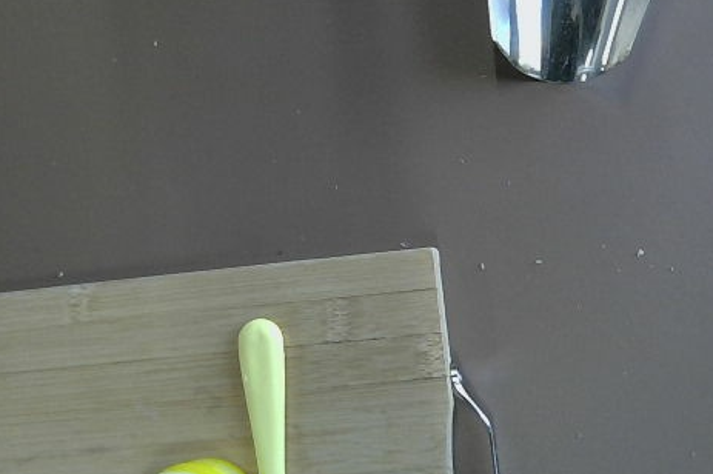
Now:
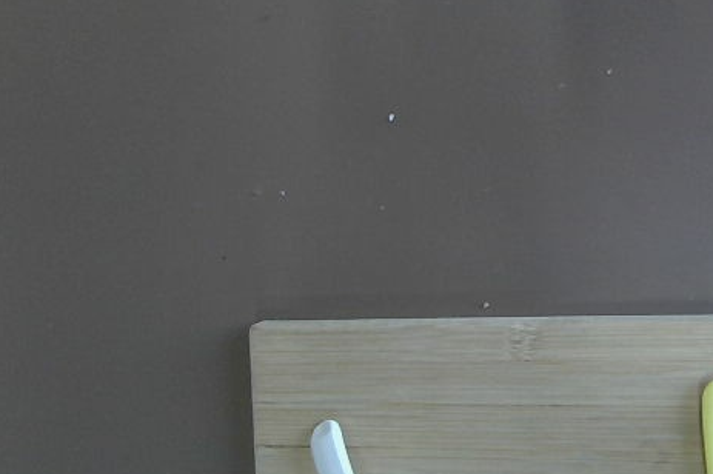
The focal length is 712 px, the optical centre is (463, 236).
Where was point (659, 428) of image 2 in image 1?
[209, 375]
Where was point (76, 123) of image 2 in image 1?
out of view
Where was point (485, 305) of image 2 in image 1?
[60, 274]
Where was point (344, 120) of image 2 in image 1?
out of view
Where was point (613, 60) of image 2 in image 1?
[156, 35]
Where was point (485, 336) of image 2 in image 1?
[46, 303]
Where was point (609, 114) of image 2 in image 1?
[156, 85]
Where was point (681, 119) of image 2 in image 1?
[220, 85]
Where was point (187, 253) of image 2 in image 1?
out of view
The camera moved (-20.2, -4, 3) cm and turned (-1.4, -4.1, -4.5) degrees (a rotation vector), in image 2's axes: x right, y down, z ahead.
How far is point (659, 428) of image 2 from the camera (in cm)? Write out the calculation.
Match in image 1: (209, 375)
Lens distortion: small
Corrected for the turn = (209, 375) rotated by (1.4, 4.1, 4.5) degrees = (257, 336)
Disparity in x = 257 - 659 = -402 px
Pixels from centre = 257 - 463 = -206 px
Depth = (focal length × move right - pixels from centre × move ahead) / disparity = (712 × (-20.2) - (-206) × 3) / (-402) = (-14382.4 - (-618)) / (-402) = -13764.4 / (-402) = 34.2 cm
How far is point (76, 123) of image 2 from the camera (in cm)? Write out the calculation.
Match in image 1: out of view, so can't triangulate
Depth ≈ 40.0 cm
